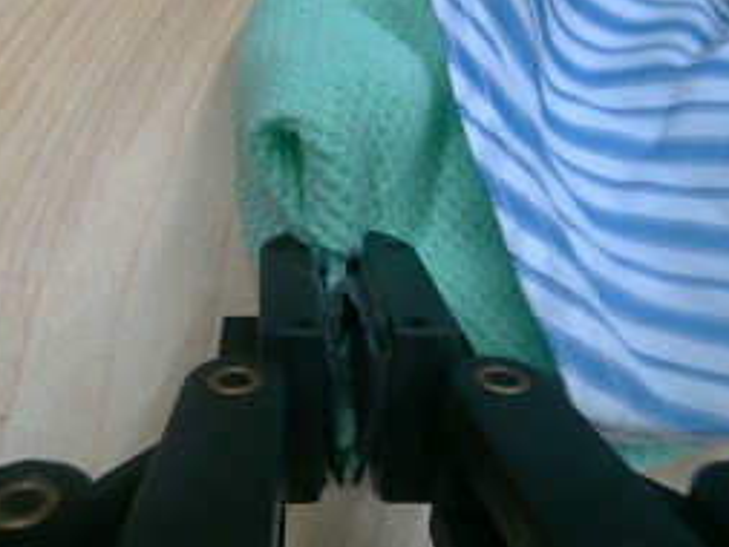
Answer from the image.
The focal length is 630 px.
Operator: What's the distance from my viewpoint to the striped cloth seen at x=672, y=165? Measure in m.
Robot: I'd estimate 0.12 metres.
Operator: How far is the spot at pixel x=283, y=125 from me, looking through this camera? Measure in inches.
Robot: Around 4 inches.
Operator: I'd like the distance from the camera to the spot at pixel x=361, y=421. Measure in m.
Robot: 0.09 metres, roughly.
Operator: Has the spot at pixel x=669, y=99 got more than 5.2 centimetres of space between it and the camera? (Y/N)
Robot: Y
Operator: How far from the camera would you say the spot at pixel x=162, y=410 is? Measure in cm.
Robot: About 10 centimetres from the camera.
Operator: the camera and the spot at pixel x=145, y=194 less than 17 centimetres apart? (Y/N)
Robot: Y
